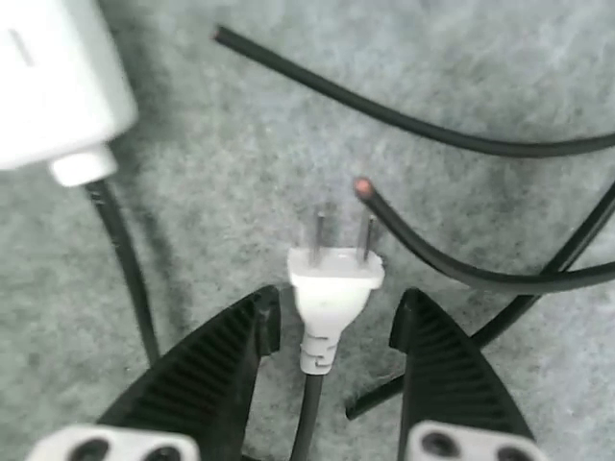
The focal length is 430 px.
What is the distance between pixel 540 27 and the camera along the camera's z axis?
9.9 cm

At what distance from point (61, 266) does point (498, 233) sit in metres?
0.117

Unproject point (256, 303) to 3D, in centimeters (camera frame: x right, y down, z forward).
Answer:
(-1.5, 1.9, 11.0)

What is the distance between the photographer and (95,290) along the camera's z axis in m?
0.115

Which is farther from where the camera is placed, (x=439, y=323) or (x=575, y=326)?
(x=575, y=326)

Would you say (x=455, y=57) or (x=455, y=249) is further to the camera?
(x=455, y=249)

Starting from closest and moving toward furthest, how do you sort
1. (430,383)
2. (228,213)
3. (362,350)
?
(430,383), (228,213), (362,350)

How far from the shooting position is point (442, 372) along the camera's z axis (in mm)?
92

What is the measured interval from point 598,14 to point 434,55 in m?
0.039

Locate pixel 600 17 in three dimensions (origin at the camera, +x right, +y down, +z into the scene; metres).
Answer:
(0.065, -0.049, 0.099)

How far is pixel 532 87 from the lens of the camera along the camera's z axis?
105 mm

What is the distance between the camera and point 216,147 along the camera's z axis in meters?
0.103

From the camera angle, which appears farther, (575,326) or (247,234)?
(575,326)

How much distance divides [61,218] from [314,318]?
0.068 m

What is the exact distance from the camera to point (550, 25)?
99 mm

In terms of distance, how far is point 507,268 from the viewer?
4.94 inches

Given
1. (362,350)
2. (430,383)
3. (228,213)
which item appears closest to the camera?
(430,383)

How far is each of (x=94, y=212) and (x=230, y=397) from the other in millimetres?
57

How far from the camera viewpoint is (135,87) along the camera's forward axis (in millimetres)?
96

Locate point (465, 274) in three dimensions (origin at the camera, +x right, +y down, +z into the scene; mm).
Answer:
(36, 10, 104)

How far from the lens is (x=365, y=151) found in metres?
0.107

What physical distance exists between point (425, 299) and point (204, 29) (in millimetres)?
86
